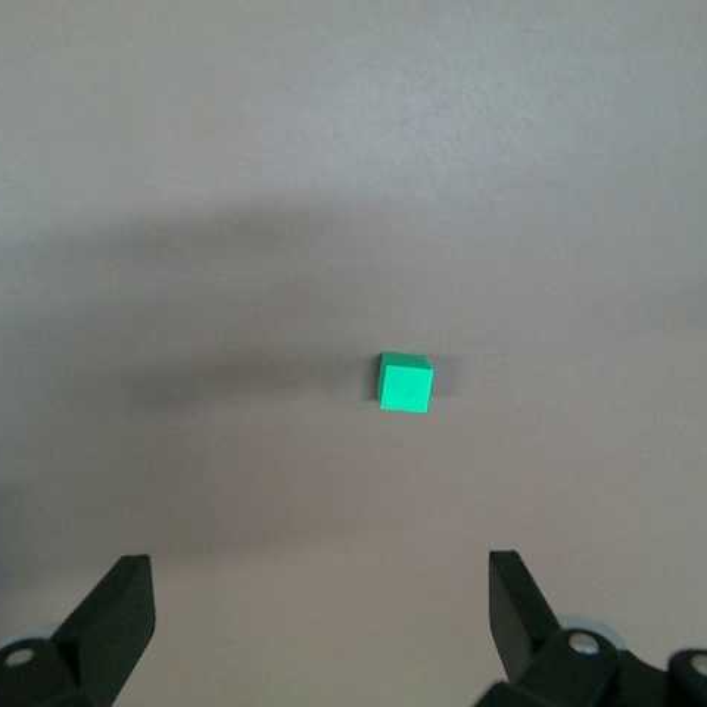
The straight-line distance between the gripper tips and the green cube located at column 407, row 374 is 26.8 centimeters.
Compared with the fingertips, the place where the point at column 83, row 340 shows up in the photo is higher.
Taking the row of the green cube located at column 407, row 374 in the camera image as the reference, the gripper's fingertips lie below it.
